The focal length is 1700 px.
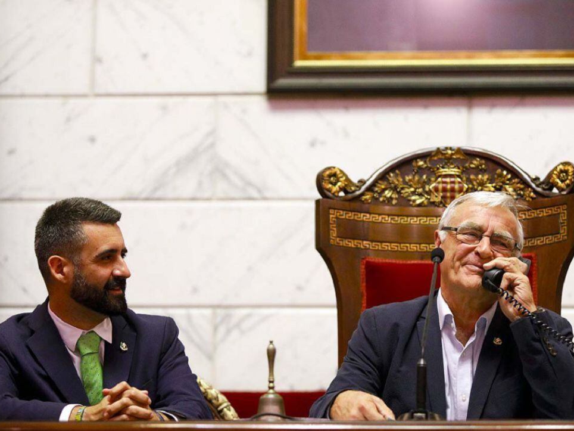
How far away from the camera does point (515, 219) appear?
5585 mm

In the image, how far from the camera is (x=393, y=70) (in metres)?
8.01

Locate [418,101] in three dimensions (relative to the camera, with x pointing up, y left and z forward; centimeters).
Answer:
(54, -62, 802)

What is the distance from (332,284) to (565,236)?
6.67ft

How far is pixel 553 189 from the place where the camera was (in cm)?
660

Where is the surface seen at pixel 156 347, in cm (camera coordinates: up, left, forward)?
(-44, 43, 559)

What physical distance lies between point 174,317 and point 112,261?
244 cm

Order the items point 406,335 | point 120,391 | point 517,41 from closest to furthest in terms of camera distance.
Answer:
point 120,391 → point 406,335 → point 517,41

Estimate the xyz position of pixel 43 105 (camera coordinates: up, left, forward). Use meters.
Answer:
(0.54, 1.19, 8.30)

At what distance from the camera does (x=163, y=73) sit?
325 inches

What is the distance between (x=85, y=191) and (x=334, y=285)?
233 cm

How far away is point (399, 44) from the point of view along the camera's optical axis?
809cm

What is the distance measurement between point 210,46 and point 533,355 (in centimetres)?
371

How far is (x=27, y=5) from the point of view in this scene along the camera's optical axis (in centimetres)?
837

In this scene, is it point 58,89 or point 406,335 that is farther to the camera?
point 58,89

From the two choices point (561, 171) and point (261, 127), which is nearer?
point (561, 171)

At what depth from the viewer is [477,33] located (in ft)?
26.4

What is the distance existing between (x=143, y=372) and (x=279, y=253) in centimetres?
264

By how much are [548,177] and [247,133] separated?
7.16 feet

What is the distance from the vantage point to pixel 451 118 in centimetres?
799

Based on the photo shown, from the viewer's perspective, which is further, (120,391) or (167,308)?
(167,308)

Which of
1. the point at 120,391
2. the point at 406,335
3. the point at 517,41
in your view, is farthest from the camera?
the point at 517,41

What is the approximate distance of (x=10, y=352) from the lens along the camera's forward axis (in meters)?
5.19
